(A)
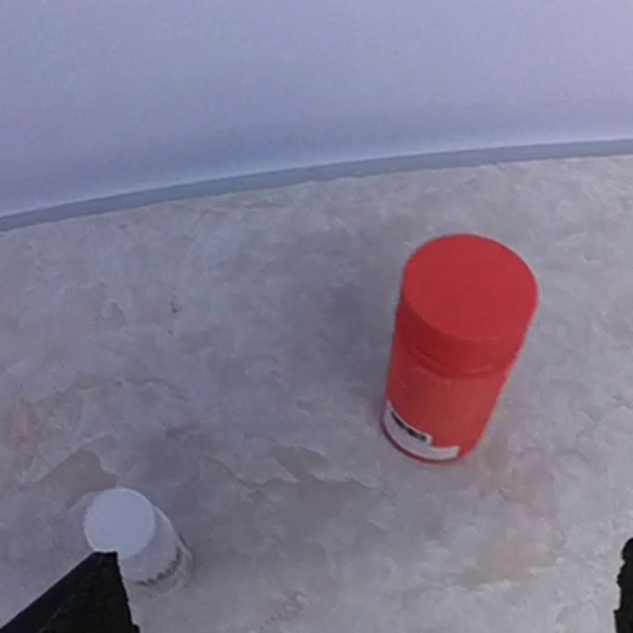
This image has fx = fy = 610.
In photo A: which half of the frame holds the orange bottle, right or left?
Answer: right
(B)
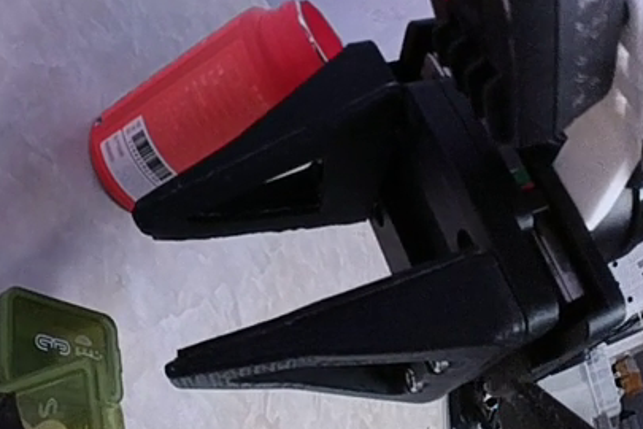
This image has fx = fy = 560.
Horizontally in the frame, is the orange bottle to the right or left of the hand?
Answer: left
